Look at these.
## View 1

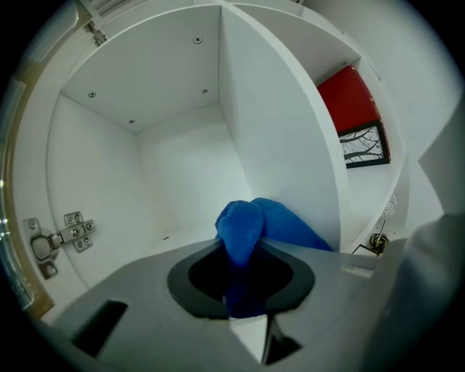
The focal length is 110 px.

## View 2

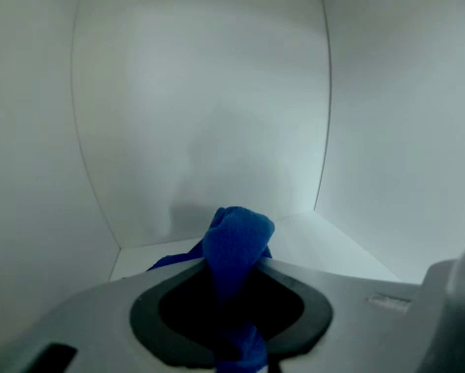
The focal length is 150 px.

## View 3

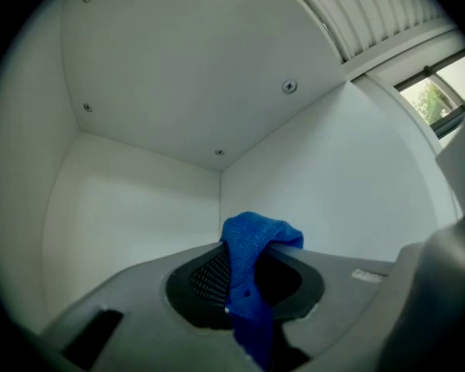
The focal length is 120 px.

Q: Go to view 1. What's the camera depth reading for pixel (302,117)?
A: 62 mm
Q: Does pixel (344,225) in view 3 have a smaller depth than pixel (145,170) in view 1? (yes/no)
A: Yes
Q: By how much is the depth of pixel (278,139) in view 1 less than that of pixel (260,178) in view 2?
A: 68 mm
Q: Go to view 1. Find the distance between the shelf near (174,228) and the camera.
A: 281 mm
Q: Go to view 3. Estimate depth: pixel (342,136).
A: 71 mm
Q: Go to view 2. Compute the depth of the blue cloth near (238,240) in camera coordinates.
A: 94 mm
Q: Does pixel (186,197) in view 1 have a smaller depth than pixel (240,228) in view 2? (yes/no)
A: No
